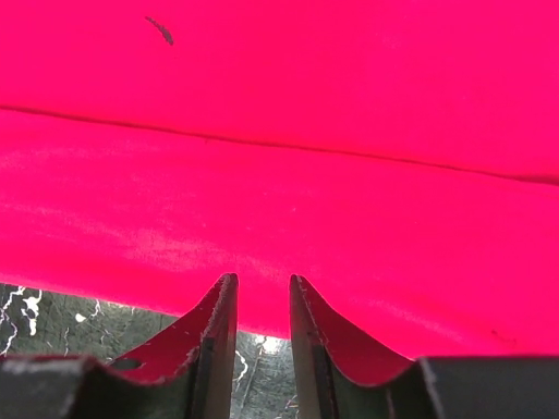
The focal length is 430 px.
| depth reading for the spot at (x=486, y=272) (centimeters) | 23.6 |
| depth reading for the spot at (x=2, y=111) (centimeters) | 22.9 |
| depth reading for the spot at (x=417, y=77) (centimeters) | 21.9 |
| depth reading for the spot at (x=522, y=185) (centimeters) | 22.6 |
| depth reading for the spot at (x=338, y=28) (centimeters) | 21.6 |
